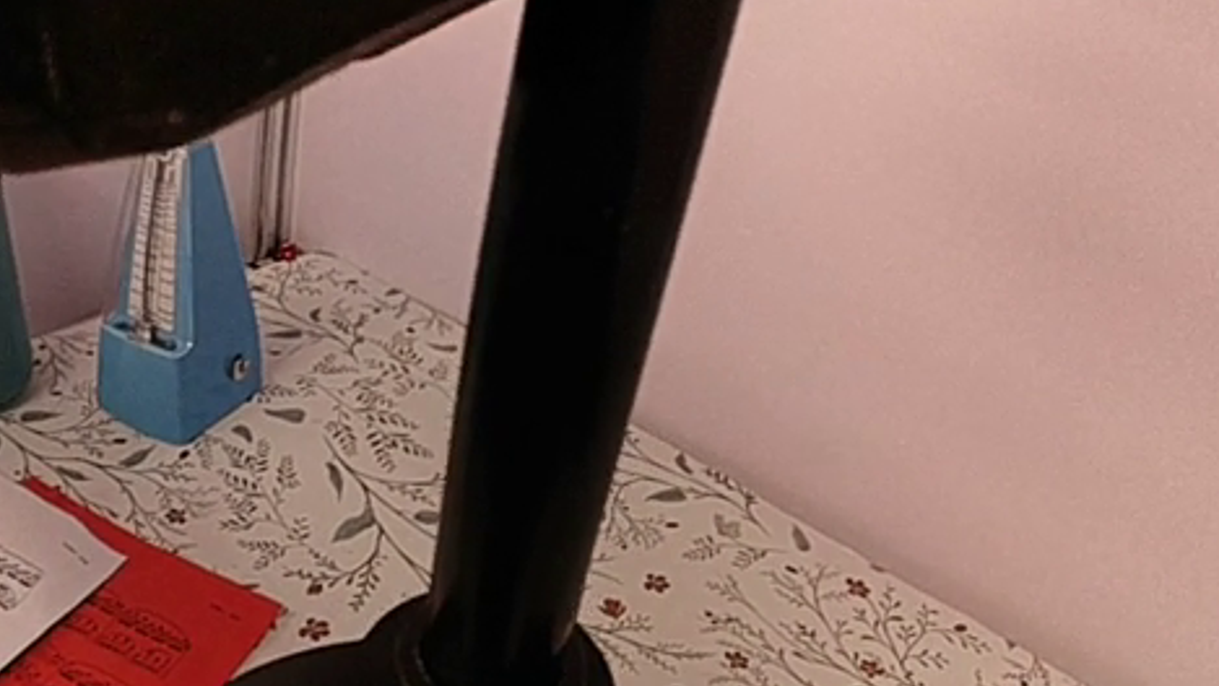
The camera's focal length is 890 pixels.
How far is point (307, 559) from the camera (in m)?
0.504
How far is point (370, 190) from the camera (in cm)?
79.4
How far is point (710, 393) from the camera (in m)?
0.662
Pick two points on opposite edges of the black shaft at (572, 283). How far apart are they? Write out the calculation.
Actual span ≈ 1.7 cm
Endpoints: (482, 259), (658, 306)
Span in pixels = √((658 - 482)² + (306 - 259)²) = 182 px
